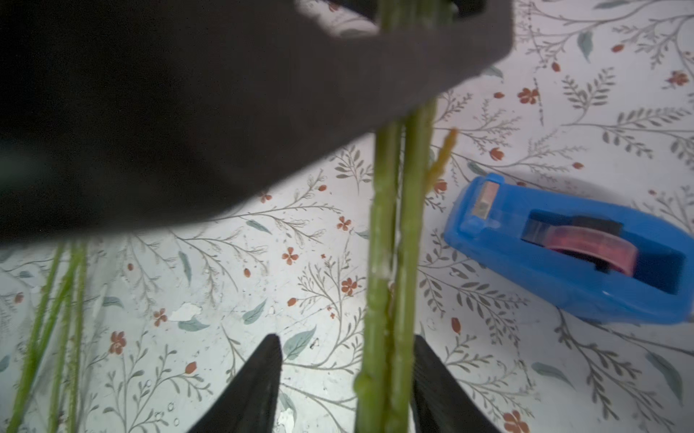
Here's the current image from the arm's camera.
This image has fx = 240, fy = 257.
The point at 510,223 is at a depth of 15.1 cm.
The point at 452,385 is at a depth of 6.8 cm.
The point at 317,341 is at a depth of 19.4 cm.
